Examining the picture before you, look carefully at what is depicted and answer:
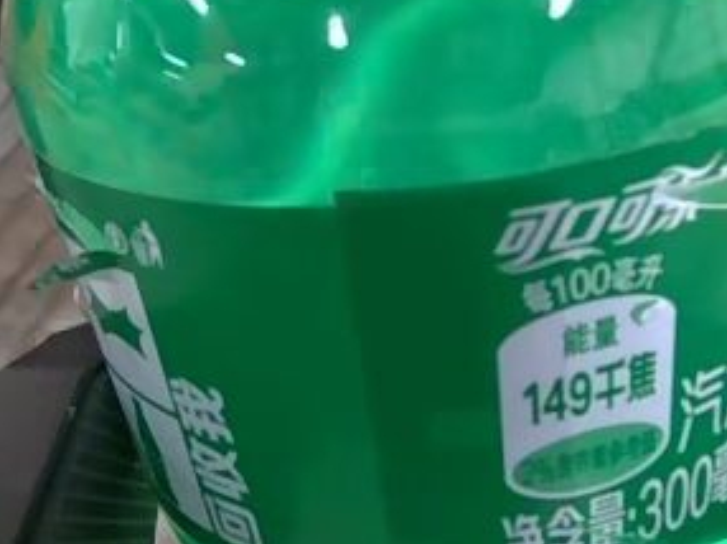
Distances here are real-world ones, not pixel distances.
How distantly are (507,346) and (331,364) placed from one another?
0.010 m

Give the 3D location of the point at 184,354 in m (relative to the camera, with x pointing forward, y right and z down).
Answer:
(0.061, -0.011, 0.005)

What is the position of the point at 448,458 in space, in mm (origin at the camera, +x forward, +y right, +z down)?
(60, 5, 11)

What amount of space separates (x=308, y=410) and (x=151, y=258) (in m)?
0.013

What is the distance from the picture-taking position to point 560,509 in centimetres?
6.2

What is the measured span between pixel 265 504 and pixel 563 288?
0.024 m

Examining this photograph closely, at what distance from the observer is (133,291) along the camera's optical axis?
0.062 metres

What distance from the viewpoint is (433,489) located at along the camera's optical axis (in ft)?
0.201

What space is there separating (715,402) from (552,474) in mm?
12

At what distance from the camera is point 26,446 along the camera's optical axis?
70 millimetres

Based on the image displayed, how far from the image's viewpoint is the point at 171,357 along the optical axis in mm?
62

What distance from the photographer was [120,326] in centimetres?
6.4

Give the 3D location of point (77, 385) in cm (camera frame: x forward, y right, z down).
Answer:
(7.6, -2.2, 0.9)

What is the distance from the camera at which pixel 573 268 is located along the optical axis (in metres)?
0.056

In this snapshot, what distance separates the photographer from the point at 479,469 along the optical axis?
0.198 ft

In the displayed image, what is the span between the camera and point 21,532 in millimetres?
63

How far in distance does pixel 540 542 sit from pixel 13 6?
0.162 ft
